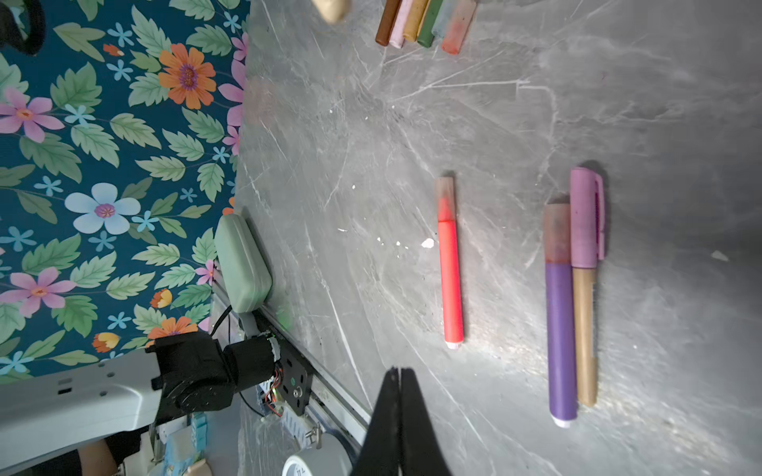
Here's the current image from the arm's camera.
Operator: how far ahead along the gripper direction is the tan pen at x=584, y=330
I need it in meters.
Robot: 0.058
Operator: Does aligning the hand with the tan pen at x=584, y=330 involve moving right? (yes/no)
Robot: yes
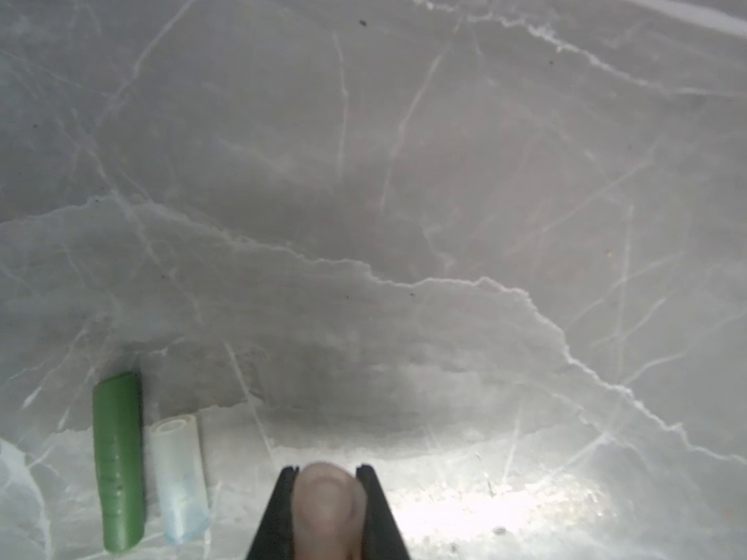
Operator: how far ahead along the gripper direction is the green cap at x=117, y=459
I need it in meters.
Robot: 0.022
Operator: Does aligning the hand with the green cap at x=117, y=459 involve moving right? (yes/no)
Robot: no
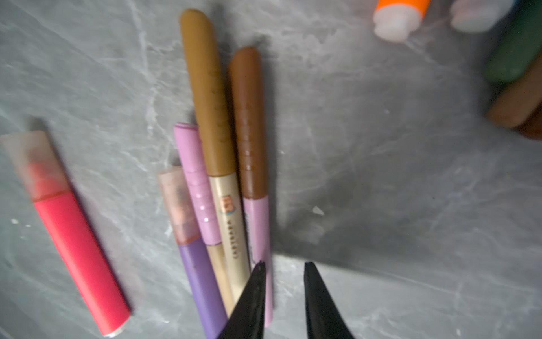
Operator: how far ahead along the gripper direction is the brown cap at x=249, y=124
I need it in meters.
Robot: 0.015
Operator: Does aligning the hand with the brown cap at x=249, y=124 involve moving right? (yes/no)
Robot: no
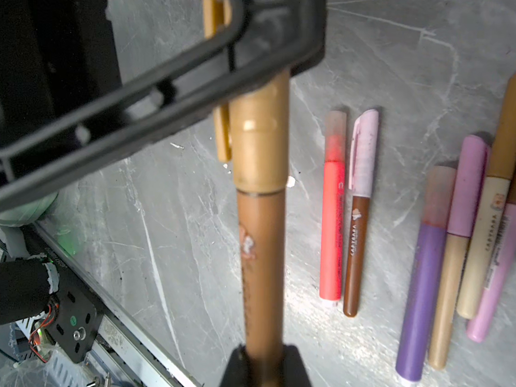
Operator: how far ahead along the gripper direction is the red pen at x=332, y=215
I need it in meters.
Robot: 0.129
Operator: Does aligning the hand with the red pen at x=332, y=215 involve moving right? (yes/no)
Robot: yes
